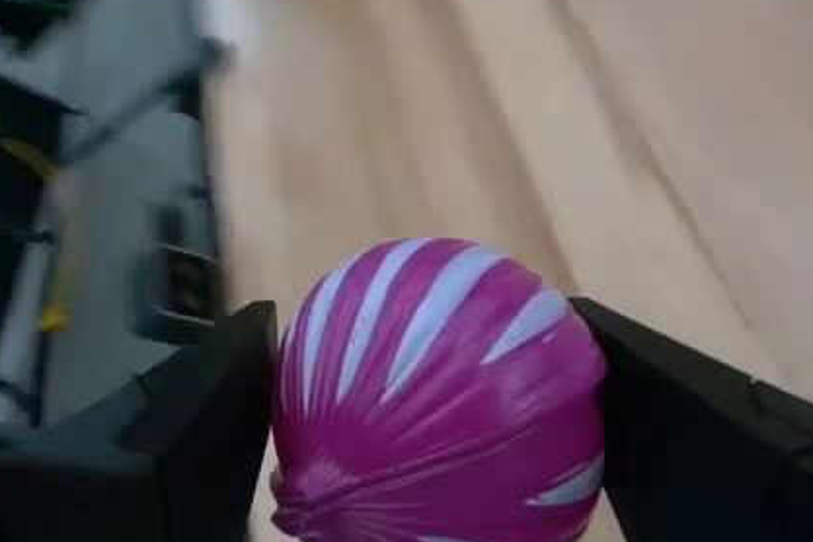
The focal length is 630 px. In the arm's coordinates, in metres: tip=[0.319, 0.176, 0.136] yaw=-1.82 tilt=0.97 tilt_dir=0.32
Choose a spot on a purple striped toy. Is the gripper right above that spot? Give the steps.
Purple striped toy: pixel (443, 363)
Where the gripper would land: (418, 327)
Gap right in the image ≈ 0.017 m
Gap up in the image ≈ -0.011 m
Image right, in the arm's axes = (cos(yaw), sin(yaw)) = (cos(-1.82), sin(-1.82)) = (-0.247, -0.969)
Image up, in the arm's axes = (-sin(yaw), cos(yaw)) = (0.969, -0.247)
Move = gap right * image right + gap up * image up = 0.017 * (-0.247, -0.969) + (-0.011) * (0.969, -0.247) = (-0.015, -0.014) m
Goal = tip + move = (0.319, 0.176) + (-0.015, -0.014) = (0.304, 0.162) m
Length of the move = sqrt((-0.015)^2 + (-0.014)^2) = 0.021 m
Lined up (within 0.02 m)? 0.021 >= 0.02, so no
